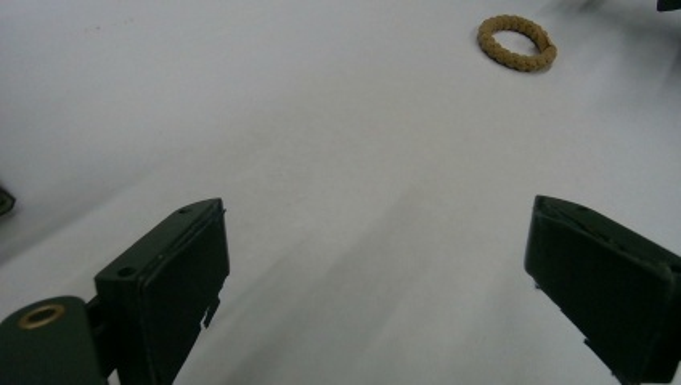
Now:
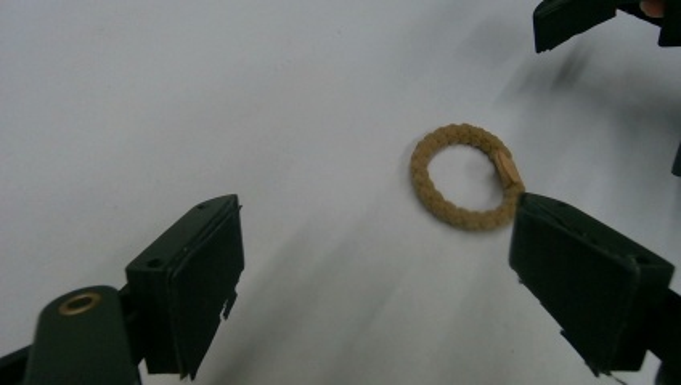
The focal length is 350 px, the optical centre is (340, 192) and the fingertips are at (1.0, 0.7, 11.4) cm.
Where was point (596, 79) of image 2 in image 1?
[613, 9]
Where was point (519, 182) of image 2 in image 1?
[553, 45]
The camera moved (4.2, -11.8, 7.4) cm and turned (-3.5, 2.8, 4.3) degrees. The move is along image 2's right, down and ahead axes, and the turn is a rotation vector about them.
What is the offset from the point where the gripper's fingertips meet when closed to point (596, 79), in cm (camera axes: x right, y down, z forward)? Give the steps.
In image 1: (613, 9)
Lens distortion: small
Corrected for the turn = (613, 9) rotated by (3.5, -2.8, -4.3) degrees = (581, -32)
Shift in y = -32 - 79 = -111 px
Pixels from centre = -32 - 192 = -224 px
Depth = (focal length * move down - pixels from centre * move ahead) / shift = (350 * (-11.8) - (-224) * 7.4) / (-111) = (-4130 - (-1657.6)) / (-111) = -2472.4 / (-111) = 22.3 cm
Right of the camera ~ 16.5 cm
Down from the camera ~ -7.3 cm
Offset = (right, down, depth) - fingertips = (16.5, -7.3, 22.3) - (1.0, 0.7, 11.4) = (15.5, -8.0, 10.9) cm
Between the fingers? no
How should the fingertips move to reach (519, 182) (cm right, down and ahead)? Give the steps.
In image 1: (553, 45)
Lens distortion: small
Corrected for the turn = (553, 45) rotated by (3.5, -2.8, -4.3) degrees = (524, 9)
Shift in y = 9 - 182 = -173 px
Pixels from centre = 9 - 192 = -183 px
Depth = (focal length * move down - pixels from centre * move ahead) / shift = (350 * (-11.8) - (-183) * 7.4) / (-173) = (-4130 - (-1354.2)) / (-173) = -2775.8 / (-173) = 16.0 cm
Right of the camera = (x - centre x) * depth / focal length = (519 - 340) * 16.0 / 350 = 8.2 cm
Down from the camera = (y - centre y) * depth / focal length = (182 - 192) * 16.0 / 350 = -0.5 cm
Offset = (right, down, depth) - fingertips = (8.2, -0.5, 16.0) - (1.0, 0.7, 11.4) = (7.2, -1.2, 4.6) cm
Between the fingers? no
